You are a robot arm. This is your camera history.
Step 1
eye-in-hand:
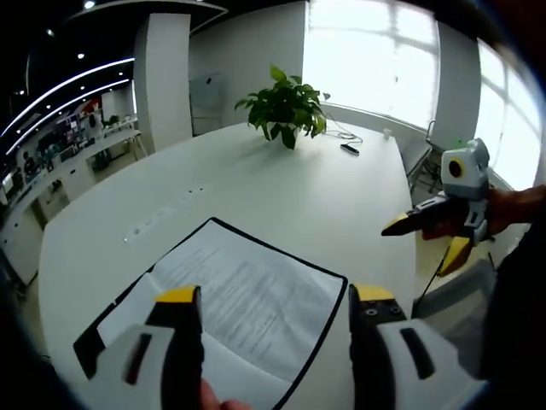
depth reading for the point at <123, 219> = 14.8 inches.
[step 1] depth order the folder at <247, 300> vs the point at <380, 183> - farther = The point at <380, 183>.
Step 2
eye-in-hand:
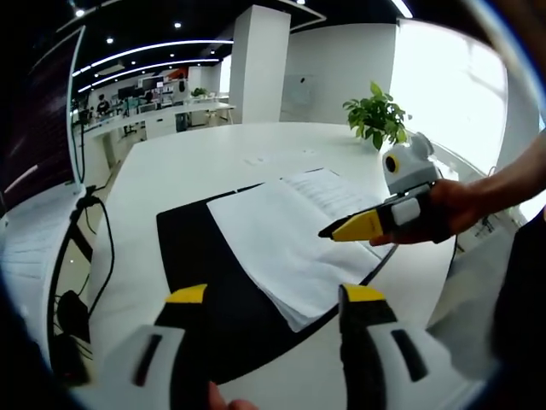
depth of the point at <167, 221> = 11.9 inches.
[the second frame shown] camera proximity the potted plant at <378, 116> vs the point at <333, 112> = The potted plant at <378, 116>.
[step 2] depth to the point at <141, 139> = 131.9 inches.
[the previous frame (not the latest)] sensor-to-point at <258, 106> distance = 27.6 inches.
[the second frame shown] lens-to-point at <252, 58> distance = 80.9 inches.
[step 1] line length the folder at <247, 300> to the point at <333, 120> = 89.9 inches.
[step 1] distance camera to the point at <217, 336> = 7.4 inches.
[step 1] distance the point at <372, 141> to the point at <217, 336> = 53.1 inches.
